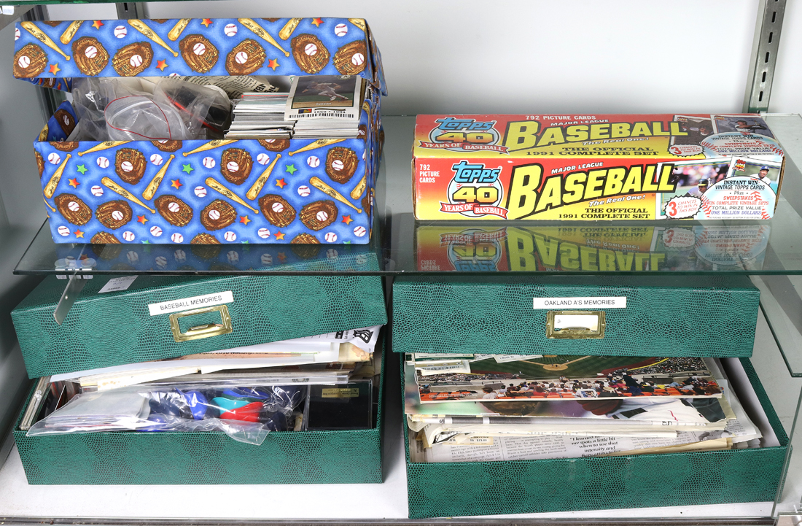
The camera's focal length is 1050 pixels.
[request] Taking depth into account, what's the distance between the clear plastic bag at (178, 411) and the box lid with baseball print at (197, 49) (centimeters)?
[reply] 37.3 centimeters or so.
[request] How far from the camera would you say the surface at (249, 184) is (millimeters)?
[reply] It's roughly 920 millimeters from the lens.
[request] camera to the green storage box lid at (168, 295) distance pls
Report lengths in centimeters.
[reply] Looks like 96.3 centimeters.
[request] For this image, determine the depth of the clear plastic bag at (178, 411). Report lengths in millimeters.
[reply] Approximately 1061 millimeters.
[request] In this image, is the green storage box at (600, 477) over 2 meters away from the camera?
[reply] no
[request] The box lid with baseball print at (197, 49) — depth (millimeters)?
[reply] Roughly 895 millimeters.
